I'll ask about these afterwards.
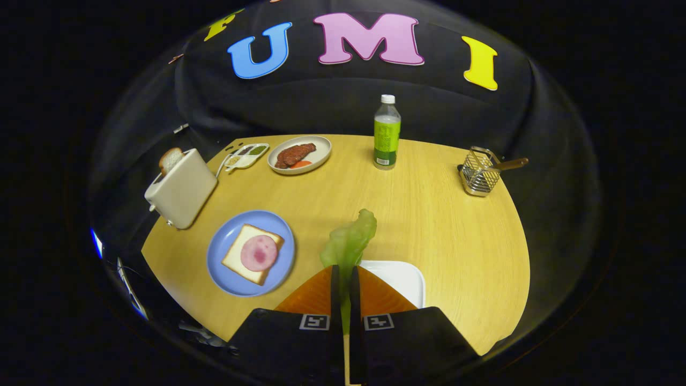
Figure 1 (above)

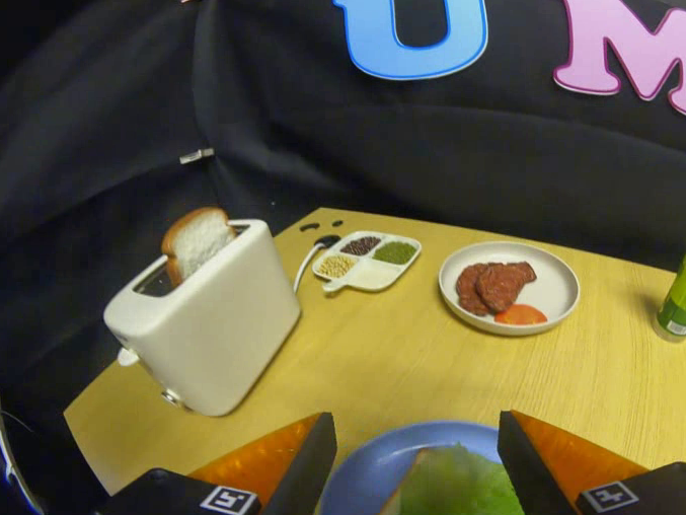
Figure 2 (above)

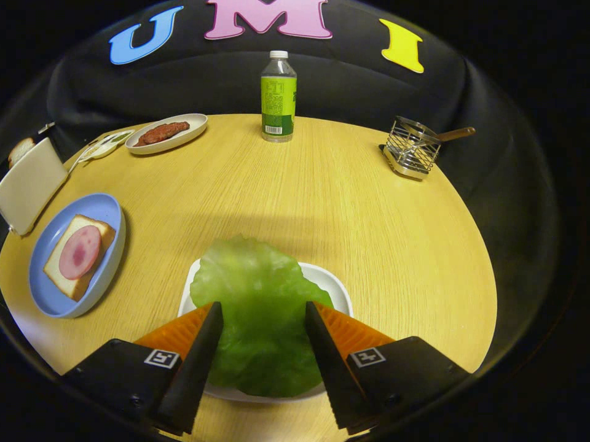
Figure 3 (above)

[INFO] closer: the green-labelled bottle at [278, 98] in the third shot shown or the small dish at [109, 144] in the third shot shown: The green-labelled bottle.
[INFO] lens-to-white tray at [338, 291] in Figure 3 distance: 6.4in.
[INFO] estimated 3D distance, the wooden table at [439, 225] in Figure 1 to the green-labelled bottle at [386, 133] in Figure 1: 10.0in.
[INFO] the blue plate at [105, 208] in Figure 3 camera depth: 7.4in.
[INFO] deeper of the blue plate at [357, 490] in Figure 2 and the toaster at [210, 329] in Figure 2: The toaster.
